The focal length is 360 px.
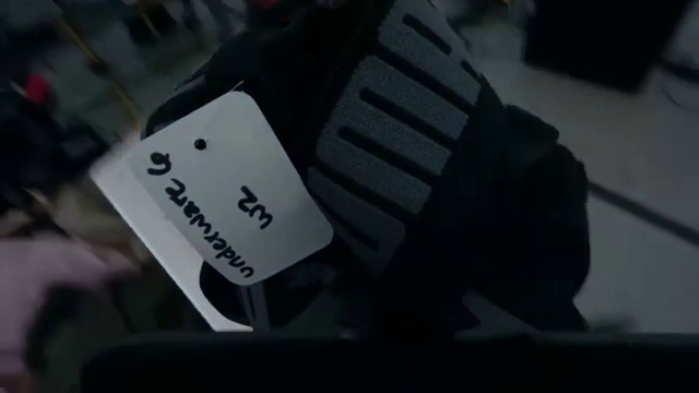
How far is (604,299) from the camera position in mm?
1110

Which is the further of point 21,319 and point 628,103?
point 628,103

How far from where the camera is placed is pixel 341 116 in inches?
4.06

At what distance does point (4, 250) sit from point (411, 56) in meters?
0.72

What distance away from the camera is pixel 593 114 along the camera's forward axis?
5.779 feet

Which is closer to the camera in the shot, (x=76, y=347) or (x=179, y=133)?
(x=179, y=133)

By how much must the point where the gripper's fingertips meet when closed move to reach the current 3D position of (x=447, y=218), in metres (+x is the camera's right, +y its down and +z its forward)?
(0.019, -0.012, 0.003)

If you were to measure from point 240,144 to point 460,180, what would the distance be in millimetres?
67

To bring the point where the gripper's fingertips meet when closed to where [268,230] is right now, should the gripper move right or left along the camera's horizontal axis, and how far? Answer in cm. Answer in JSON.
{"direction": "left", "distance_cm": 3.7}

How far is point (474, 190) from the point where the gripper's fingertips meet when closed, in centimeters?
3.5

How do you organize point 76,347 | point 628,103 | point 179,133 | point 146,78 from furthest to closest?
1. point 146,78
2. point 628,103
3. point 76,347
4. point 179,133

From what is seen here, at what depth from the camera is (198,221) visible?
108 mm

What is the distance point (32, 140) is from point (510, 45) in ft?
8.08

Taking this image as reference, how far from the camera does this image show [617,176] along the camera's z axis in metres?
1.50

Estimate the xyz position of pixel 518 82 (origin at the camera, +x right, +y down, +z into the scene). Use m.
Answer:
(0.937, -0.664, 2.009)

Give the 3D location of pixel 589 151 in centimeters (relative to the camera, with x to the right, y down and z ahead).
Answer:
(108.3, -22.0, 161.8)

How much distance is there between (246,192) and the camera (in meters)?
0.11

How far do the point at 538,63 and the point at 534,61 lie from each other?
0.03m

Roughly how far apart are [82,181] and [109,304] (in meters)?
0.18

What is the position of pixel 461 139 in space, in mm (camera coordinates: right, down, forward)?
(34, -19, 110)

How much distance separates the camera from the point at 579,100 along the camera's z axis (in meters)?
1.84

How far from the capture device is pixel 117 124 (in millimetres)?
2122

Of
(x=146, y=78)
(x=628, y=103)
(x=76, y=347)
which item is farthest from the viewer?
(x=146, y=78)

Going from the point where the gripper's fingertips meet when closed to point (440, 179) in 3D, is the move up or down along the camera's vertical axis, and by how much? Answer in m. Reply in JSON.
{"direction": "up", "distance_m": 0.025}

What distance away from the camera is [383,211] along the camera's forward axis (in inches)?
4.26
